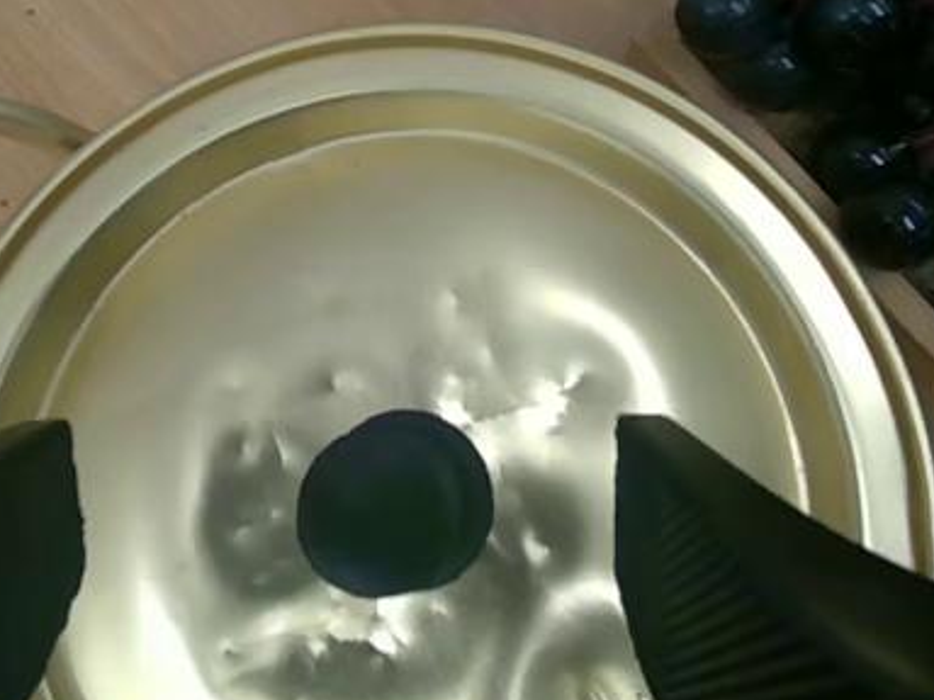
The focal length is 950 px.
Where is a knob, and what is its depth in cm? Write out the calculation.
Pixel: (392, 499)
Edges: (379, 415), (408, 592)
Size in pixels = sqrt((408 - 379)^2 + (592 - 415)^2) = 179 px
Real size ≈ 2.4 cm
Depth = focal length * real size / size in pixels = 950 * 2.4 / 179 = 12.7 cm
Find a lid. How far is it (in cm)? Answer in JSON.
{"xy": [453, 278], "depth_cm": 16.4}
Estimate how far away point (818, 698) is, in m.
0.06
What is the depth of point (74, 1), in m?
0.26
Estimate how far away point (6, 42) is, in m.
0.26
